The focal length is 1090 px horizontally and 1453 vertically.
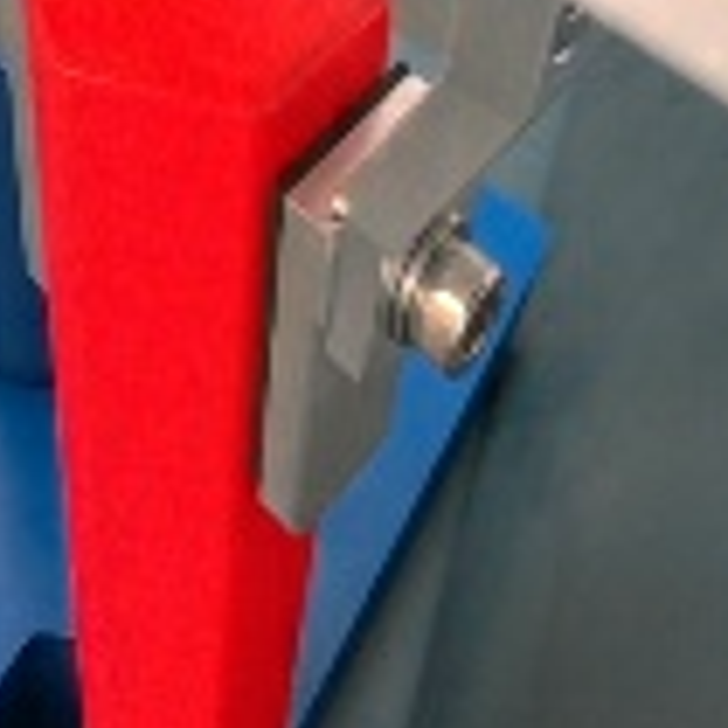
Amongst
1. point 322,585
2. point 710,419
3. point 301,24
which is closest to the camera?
point 301,24

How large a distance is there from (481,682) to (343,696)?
0.131ft

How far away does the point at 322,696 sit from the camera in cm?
27.0

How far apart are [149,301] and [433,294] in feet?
0.11

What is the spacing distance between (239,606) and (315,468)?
29mm

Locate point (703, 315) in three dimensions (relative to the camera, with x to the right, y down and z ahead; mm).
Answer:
(92, -9, 328)

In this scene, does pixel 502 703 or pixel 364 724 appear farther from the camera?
pixel 364 724

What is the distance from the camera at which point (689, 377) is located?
0.32m

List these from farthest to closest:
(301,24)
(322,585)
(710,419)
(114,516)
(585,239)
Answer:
(585,239)
(710,419)
(322,585)
(114,516)
(301,24)

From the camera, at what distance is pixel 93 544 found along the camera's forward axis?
0.15 meters

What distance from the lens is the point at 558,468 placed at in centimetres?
32.9

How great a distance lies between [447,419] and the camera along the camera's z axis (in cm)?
30.2

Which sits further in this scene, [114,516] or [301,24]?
[114,516]

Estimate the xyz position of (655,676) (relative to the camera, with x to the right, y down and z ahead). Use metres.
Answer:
(0.067, 0.055, 0.265)

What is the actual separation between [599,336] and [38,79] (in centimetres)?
25.7

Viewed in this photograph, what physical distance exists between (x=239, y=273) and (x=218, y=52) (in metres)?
0.02

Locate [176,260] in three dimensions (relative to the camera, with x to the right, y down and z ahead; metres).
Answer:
(-0.021, -0.009, 0.122)

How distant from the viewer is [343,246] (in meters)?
0.12

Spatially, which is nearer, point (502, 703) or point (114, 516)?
point (114, 516)

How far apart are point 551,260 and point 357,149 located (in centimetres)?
28.1

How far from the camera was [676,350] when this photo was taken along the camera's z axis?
1.072 feet

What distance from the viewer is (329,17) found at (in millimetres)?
122

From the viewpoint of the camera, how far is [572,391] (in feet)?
1.13
